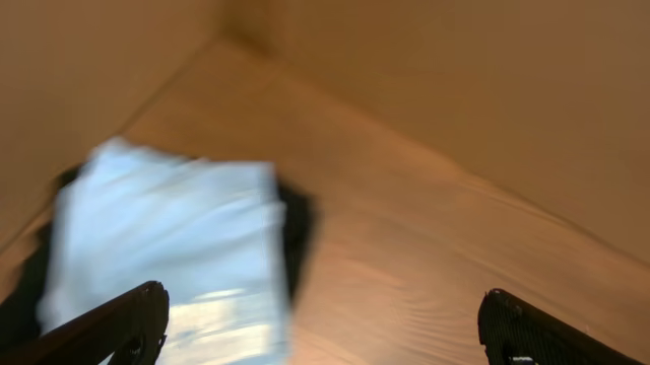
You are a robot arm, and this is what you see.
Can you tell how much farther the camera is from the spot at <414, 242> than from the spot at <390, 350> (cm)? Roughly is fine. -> 8 centimeters.
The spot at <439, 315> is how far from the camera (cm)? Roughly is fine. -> 48 centimeters.
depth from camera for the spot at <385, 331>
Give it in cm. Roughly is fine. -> 45 centimeters.
